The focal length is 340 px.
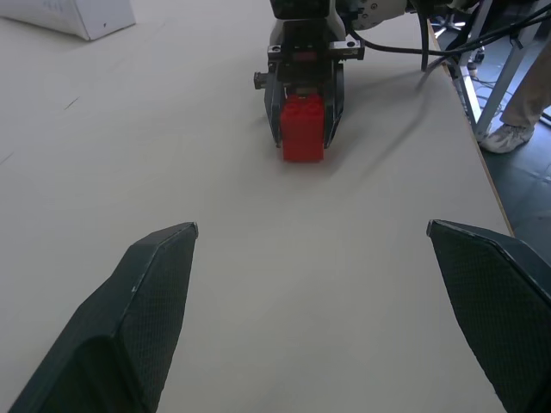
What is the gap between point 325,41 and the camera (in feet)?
0.835

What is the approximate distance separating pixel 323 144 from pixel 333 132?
0.014 meters

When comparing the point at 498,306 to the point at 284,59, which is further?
the point at 284,59

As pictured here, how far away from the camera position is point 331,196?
0.237 m

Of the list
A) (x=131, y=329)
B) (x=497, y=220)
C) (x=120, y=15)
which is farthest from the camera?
(x=120, y=15)

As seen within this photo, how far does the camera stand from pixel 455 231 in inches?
3.46

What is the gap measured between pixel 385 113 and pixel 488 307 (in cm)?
27.0

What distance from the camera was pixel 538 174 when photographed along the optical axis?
1163 millimetres

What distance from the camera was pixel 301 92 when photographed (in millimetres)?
266

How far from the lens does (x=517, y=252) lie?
0.230ft

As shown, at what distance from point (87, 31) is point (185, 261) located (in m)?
0.503

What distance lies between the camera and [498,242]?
75 mm

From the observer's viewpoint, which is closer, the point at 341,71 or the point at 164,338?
the point at 164,338

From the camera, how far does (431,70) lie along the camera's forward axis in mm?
369

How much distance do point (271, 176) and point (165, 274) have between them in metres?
0.185

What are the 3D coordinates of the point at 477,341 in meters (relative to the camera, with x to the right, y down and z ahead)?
(0.047, 0.031, 0.078)

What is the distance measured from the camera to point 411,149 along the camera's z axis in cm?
27.6

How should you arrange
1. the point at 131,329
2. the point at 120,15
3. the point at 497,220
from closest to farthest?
the point at 131,329, the point at 497,220, the point at 120,15

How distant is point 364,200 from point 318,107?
7.6 cm

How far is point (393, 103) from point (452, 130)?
6.2 cm

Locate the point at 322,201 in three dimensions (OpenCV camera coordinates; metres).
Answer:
(0.032, -0.004, 0.234)

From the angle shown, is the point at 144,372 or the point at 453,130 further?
the point at 453,130

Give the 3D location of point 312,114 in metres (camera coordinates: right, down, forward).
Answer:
(0.027, -0.068, 0.248)
